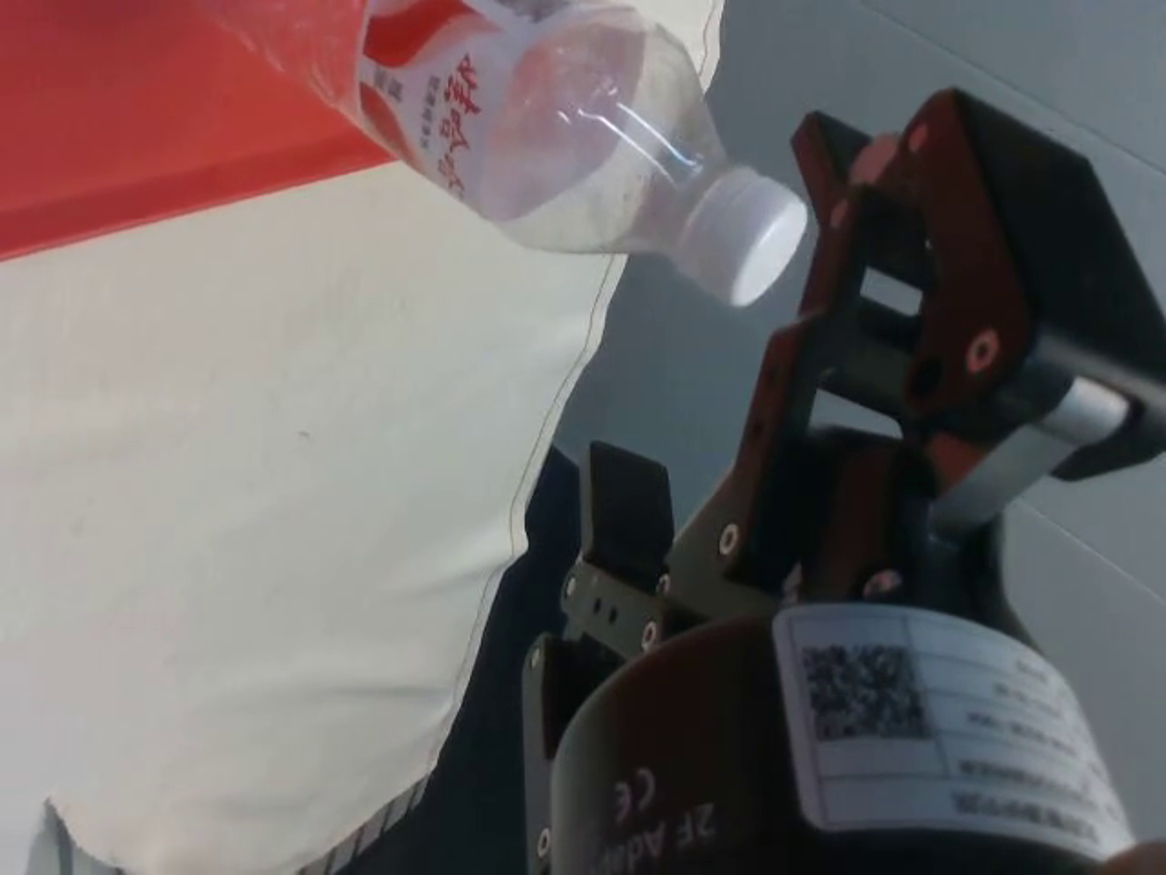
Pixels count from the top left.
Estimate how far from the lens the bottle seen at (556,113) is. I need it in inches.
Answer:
I'd say 10.9 in.
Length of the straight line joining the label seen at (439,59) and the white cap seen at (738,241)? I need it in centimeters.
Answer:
About 9.1 cm apart.
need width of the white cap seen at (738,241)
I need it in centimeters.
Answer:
About 2.9 cm across.
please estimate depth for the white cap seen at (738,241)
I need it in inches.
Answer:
The white cap seen at (738,241) sits about 10.7 in away.
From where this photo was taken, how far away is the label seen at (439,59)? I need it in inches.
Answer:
Maybe 11.3 in.
